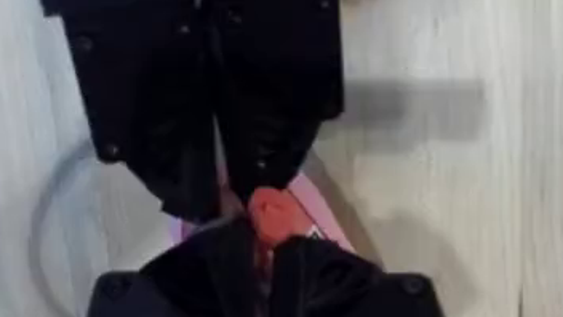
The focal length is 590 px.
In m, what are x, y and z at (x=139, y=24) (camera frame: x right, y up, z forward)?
(-0.043, 0.040, 0.180)

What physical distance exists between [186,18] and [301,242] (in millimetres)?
78

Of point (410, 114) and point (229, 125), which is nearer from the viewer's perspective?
point (229, 125)

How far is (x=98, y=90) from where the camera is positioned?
185mm

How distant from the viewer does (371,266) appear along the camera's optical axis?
0.557 ft

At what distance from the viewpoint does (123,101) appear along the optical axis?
189 millimetres

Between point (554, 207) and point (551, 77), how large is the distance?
0.228 feet

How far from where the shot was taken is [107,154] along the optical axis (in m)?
0.195

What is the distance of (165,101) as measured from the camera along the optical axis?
0.642ft

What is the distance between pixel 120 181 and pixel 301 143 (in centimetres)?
13.6

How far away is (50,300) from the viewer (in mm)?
320

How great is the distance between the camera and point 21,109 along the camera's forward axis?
30.8 cm

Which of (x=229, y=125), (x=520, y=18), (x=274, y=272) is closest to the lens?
(x=274, y=272)

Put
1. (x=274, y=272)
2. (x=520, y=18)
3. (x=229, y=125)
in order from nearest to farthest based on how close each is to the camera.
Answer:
1. (x=274, y=272)
2. (x=229, y=125)
3. (x=520, y=18)

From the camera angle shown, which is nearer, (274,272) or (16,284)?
(274,272)

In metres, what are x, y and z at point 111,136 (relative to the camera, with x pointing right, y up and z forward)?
(-0.057, 0.007, 0.193)

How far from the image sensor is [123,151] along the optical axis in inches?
7.74

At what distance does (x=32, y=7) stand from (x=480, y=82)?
23.4 cm

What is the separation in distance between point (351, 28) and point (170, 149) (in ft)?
0.460

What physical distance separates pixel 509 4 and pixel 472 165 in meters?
0.084

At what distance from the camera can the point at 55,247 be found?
31.7 cm

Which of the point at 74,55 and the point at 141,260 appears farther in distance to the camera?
the point at 141,260

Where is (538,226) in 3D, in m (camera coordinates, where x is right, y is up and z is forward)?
(0.140, -0.038, 0.323)
